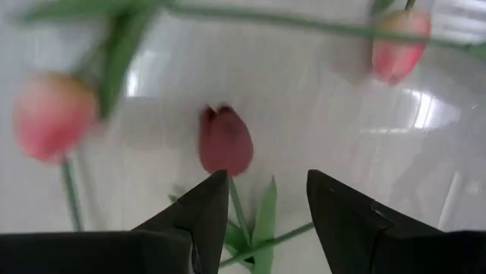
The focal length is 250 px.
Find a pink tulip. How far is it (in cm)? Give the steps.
Pixel: (55, 113)
Endpoints: (33, 157), (73, 78)
Size in pixels = √((73 - 33)² + (157 - 78)²) = 89 px
Real size ≈ 4.2 cm
Distance from the camera = focal length × real size / size in pixels = 250 × 4.2 / 89 = 11.8 cm
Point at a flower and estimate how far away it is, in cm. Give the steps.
Pixel: (225, 138)
Endpoints: (200, 140), (250, 140)
Size in pixels = 250 - 200 = 50 px
Real size ≈ 3.4 cm
Distance from the camera = focal length × real size / size in pixels = 250 × 3.4 / 50 = 17.0 cm
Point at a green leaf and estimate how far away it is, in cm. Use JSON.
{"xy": [263, 231], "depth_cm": 19.5}
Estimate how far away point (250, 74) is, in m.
0.163
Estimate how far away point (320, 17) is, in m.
0.162
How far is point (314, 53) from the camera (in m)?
0.168
